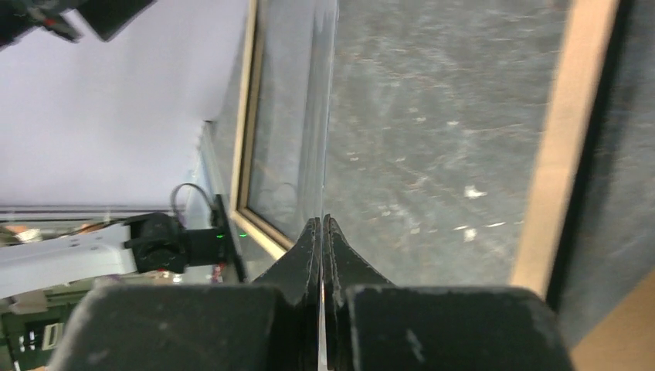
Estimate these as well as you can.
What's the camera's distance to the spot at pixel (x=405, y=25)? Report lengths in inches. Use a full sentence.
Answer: Seen from the camera, the spot at pixel (x=405, y=25) lies at a depth of 9.8 in.
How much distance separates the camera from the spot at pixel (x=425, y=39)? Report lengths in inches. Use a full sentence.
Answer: The distance between the lens and the spot at pixel (x=425, y=39) is 9.1 in.
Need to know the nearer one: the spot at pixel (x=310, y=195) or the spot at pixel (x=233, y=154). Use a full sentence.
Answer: Measured from the camera, the closer of the spot at pixel (x=310, y=195) and the spot at pixel (x=233, y=154) is the spot at pixel (x=310, y=195).
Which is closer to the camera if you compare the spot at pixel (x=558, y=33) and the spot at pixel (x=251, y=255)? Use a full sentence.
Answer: Between the spot at pixel (x=251, y=255) and the spot at pixel (x=558, y=33), the nearer to the camera turns out to be the spot at pixel (x=558, y=33).
